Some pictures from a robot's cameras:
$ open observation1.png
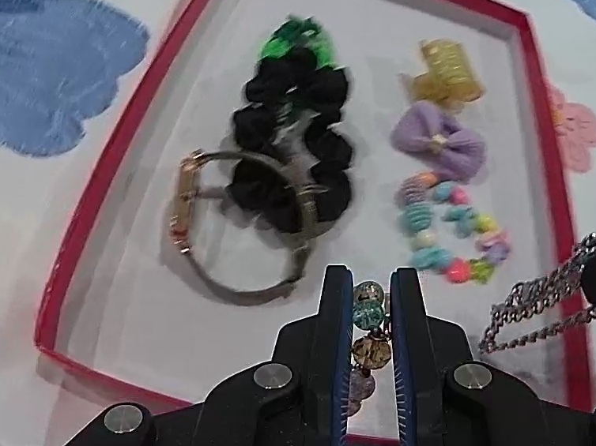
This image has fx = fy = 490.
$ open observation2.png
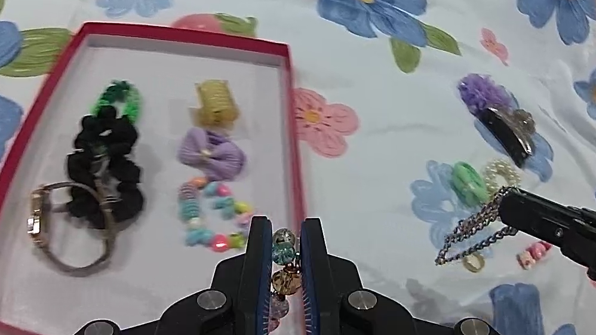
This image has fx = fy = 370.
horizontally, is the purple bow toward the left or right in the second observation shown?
left
